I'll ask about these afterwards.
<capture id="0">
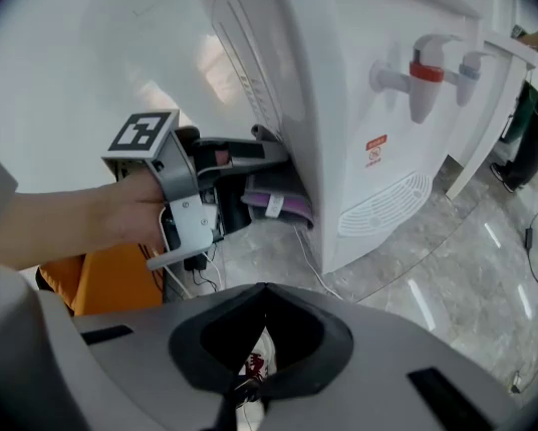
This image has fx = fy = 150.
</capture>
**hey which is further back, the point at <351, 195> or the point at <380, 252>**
The point at <380, 252>.

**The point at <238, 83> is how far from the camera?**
About 35.0 centimetres.

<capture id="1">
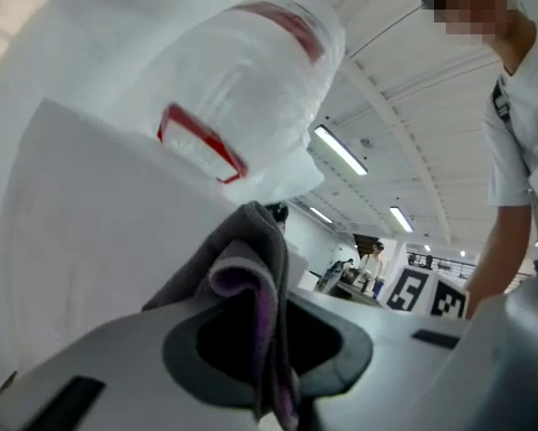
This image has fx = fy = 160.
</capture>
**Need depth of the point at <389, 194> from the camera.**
About 322.6 centimetres.

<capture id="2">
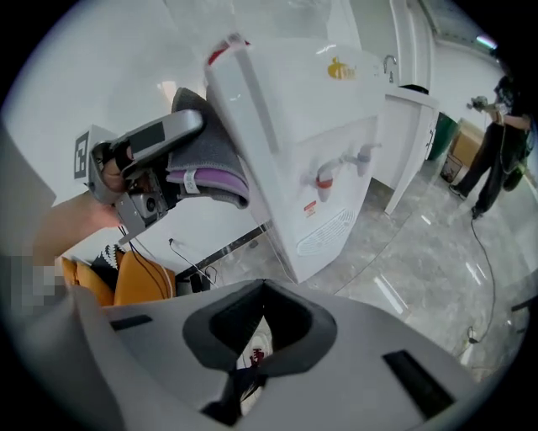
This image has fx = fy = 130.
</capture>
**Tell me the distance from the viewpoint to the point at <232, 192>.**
About 13.4 centimetres.

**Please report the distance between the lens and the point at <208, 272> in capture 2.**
About 84.3 centimetres.

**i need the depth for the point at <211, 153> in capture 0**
About 13.3 centimetres.

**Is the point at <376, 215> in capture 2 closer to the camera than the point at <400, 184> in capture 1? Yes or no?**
Yes.

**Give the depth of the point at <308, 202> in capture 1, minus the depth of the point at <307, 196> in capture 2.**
551.8 centimetres.

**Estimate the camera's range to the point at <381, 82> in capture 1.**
About 130.6 centimetres.

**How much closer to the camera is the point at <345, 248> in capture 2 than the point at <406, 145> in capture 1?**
111.1 centimetres.

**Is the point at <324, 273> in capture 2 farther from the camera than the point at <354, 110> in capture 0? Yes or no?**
Yes.

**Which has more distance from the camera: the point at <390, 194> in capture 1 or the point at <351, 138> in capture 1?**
The point at <390, 194> in capture 1.

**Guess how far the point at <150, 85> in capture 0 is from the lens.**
About 28.1 centimetres.

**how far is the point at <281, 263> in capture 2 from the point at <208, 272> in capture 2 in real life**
About 54.8 centimetres.

